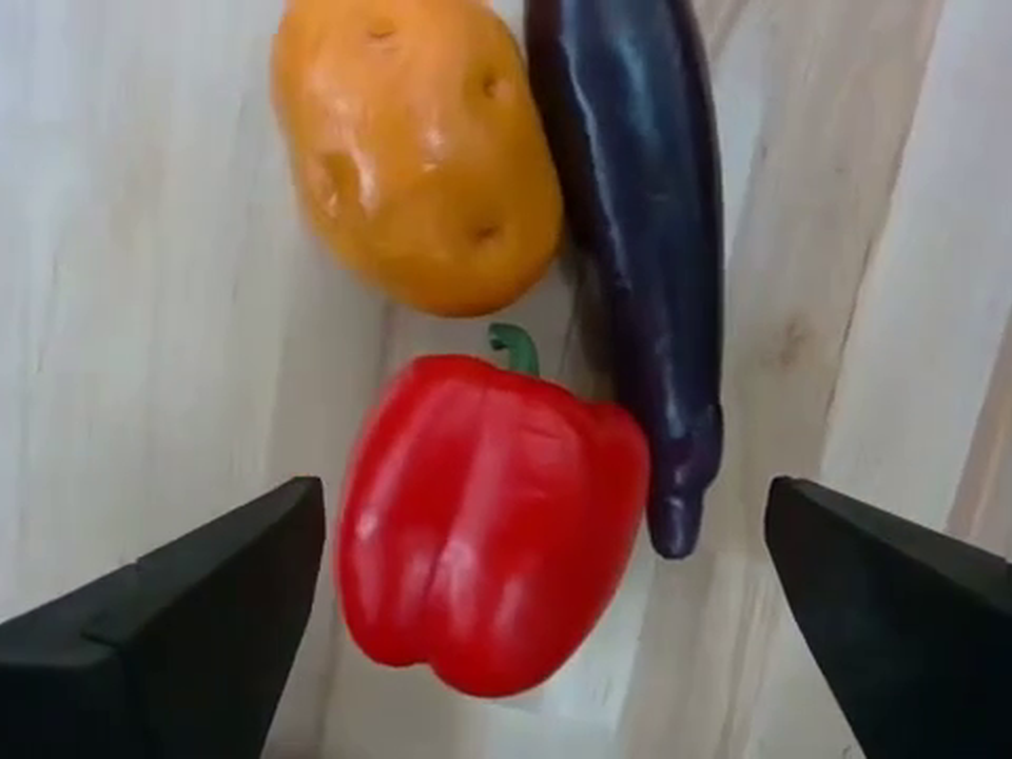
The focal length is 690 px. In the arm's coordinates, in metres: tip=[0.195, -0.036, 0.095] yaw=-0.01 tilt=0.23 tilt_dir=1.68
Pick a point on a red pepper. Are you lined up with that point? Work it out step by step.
Red pepper: at (485, 519)
Spot straight below the gripper: (541, 460)
Offset right in the image ≈ -0.011 m
Offset up in the image ≈ -0.012 m
Image right, in the arm's axes = (cos(yaw), sin(yaw)) = (cos(-0.01), sin(-0.01)) = (1.000, -0.010)
Image up, in the arm's axes = (-sin(yaw), cos(yaw)) = (0.010, 1.000)
Move = offset right × image right + offset up × image up = -0.011 × (1.000, -0.010) + (-0.012) × (0.010, 1.000) = (-0.011, -0.012) m
Goal = tip + move = (0.195, -0.036) + (-0.011, -0.012) = (0.184, -0.048) m
Length of the move = √((-0.011)² + (-0.012)²) = 0.016 m
Lined up (within 0.02 m)? 0.016 < 0.02, so yes
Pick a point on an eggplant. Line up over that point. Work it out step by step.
Eggplant: at (633, 235)
Spot straight below the gripper: (541, 460)
Offset right in the image ≈ 0.025 m
Offset up in the image ≈ 0.049 m
Image right, in the arm's axes = (cos(yaw), sin(yaw)) = (cos(-0.01), sin(-0.01)) = (1.000, -0.010)
Image up, in the arm's axes = (-sin(yaw), cos(yaw)) = (0.010, 1.000)
Move = offset right × image right + offset up × image up = 0.025 × (1.000, -0.010) + 0.049 × (0.010, 1.000) = (0.025, 0.049) m
Goal = tip + move = (0.195, -0.036) + (0.025, 0.049) = (0.220, 0.013) m
Length of the move = √(0.025² + 0.049²) = 0.055 m
Lined up before moving (within 0.02 m)? 0.055 ≥ 0.02, so no
